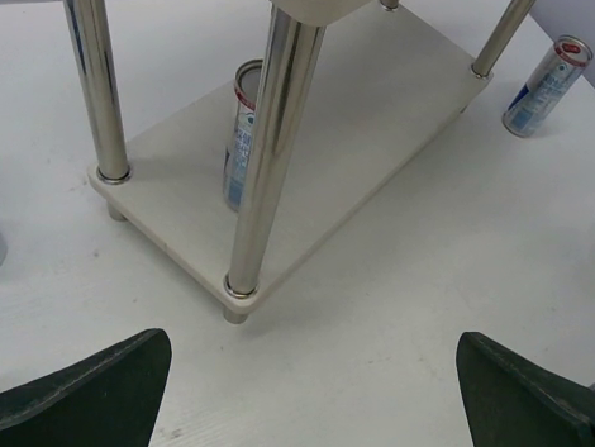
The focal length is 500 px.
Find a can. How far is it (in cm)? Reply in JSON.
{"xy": [569, 56], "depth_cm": 60.9}
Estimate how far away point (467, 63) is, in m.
0.653
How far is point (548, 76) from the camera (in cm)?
63.2
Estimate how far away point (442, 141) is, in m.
0.670
